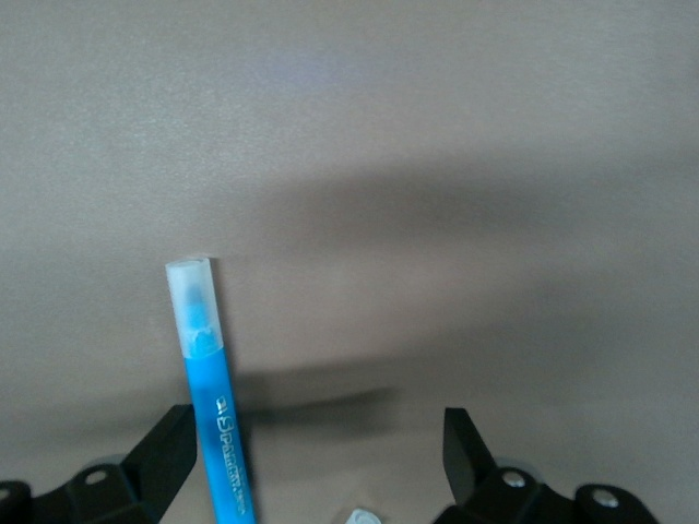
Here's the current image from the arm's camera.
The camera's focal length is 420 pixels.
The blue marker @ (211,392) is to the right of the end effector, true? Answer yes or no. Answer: no
